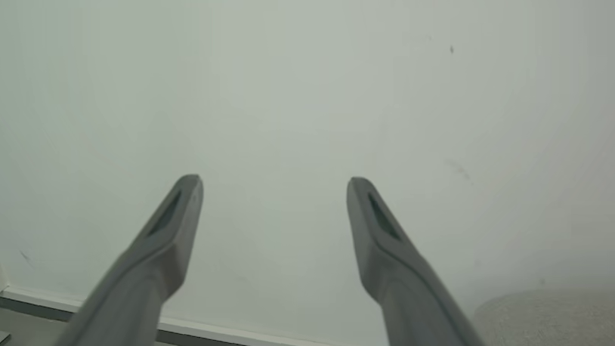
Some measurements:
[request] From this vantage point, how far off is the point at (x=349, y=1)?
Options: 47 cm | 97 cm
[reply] 47 cm
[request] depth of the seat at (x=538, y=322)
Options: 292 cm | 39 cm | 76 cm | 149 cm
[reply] 39 cm
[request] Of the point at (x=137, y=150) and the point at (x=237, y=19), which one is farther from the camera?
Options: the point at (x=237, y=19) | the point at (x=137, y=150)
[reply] the point at (x=137, y=150)
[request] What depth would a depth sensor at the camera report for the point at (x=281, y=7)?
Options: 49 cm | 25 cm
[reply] 49 cm
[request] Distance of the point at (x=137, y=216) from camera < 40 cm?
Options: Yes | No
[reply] No
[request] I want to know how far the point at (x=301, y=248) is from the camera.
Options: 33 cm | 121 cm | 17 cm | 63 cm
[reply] 63 cm
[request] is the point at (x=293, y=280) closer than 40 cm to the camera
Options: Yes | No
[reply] No
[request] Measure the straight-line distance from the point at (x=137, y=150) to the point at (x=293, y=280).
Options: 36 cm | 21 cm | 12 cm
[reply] 36 cm
